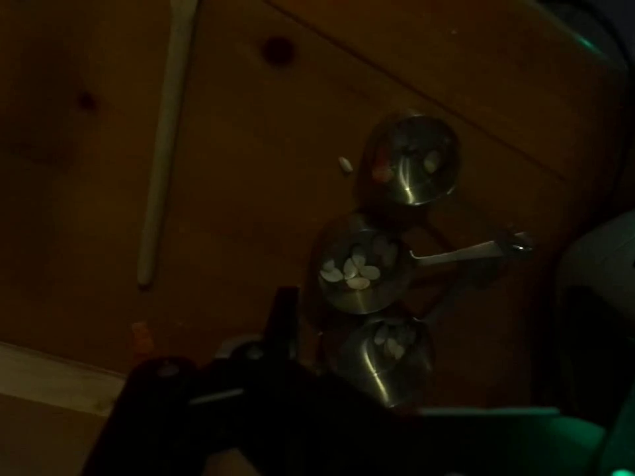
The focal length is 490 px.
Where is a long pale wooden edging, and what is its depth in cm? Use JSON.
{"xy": [13, 372], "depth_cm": 35.9}
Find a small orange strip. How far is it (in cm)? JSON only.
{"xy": [142, 340], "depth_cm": 38.0}
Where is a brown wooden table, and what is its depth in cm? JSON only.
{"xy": [239, 198], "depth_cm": 34.2}
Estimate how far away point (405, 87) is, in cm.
32.4
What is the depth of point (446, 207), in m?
0.370
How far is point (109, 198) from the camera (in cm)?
32.8
